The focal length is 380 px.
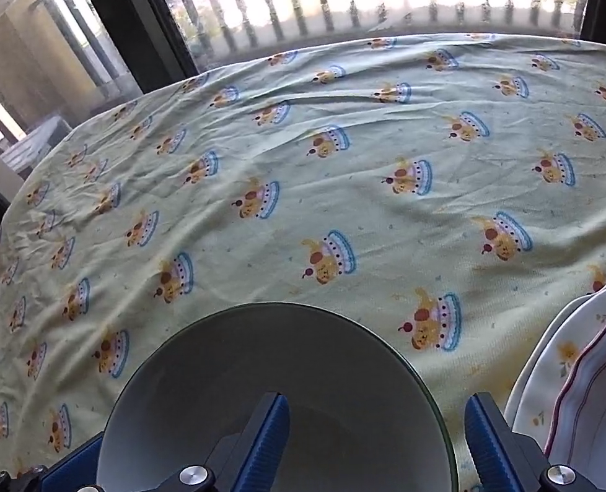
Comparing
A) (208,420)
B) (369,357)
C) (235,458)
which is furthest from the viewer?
(208,420)

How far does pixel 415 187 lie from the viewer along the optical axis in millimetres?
263

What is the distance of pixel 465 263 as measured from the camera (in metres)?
0.22

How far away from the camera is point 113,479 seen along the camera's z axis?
0.11 m

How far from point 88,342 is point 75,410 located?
5.5cm

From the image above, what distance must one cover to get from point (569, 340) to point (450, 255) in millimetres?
98

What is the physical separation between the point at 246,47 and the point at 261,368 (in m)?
2.22

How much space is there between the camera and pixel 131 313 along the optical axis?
0.27m

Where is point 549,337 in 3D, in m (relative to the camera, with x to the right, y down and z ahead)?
(0.116, 0.041, 0.149)

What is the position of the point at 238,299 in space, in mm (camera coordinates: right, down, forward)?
(-43, 35, 250)

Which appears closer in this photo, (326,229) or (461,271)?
(461,271)

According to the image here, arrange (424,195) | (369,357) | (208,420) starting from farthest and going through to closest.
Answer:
1. (424,195)
2. (208,420)
3. (369,357)

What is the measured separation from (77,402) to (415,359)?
256 millimetres

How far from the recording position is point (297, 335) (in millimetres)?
131

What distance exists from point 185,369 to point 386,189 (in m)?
0.19

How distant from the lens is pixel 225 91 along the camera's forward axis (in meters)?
0.41

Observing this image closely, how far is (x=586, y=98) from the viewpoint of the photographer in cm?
28.0

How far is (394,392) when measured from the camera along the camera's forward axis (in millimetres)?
105

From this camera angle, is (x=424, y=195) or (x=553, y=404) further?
(x=424, y=195)

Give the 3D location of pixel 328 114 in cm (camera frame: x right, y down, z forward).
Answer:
(1.9, -12.1, 33.5)

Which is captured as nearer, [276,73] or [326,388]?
[326,388]

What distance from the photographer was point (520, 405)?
0.441 ft

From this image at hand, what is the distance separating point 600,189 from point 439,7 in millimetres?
1930
